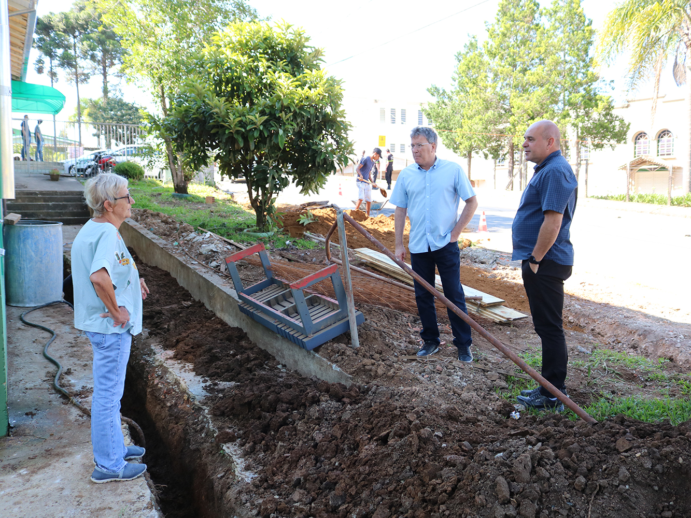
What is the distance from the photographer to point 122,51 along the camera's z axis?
48173 mm

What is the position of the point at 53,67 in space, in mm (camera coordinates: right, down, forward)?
(-28501, -18755, 49485)

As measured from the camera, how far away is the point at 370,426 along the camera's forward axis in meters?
3.15

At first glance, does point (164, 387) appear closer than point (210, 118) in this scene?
Yes

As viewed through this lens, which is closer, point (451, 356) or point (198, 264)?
point (451, 356)

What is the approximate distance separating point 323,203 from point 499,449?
10247 millimetres

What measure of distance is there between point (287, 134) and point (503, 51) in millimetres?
27625

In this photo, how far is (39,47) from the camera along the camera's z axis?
1849 inches

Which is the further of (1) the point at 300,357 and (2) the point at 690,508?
(1) the point at 300,357

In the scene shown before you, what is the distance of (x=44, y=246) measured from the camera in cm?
660

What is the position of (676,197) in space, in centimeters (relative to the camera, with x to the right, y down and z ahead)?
(1312, -246, 1924)

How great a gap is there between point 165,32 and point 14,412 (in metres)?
13.8

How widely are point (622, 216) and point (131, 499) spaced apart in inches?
685

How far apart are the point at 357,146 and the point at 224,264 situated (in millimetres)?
42059

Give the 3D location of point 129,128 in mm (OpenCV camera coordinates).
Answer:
(-8684, -5282, 20344)

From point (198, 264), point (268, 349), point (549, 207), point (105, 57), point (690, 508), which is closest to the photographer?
point (690, 508)

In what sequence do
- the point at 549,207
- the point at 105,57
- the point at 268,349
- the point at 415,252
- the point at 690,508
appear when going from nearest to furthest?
the point at 690,508 → the point at 549,207 → the point at 415,252 → the point at 268,349 → the point at 105,57

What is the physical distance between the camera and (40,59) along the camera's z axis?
48763mm

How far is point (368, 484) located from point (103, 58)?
56.4m

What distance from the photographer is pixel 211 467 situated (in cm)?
351

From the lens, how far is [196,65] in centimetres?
844

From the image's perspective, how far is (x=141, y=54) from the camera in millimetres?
14604

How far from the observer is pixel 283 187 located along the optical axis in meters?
8.46
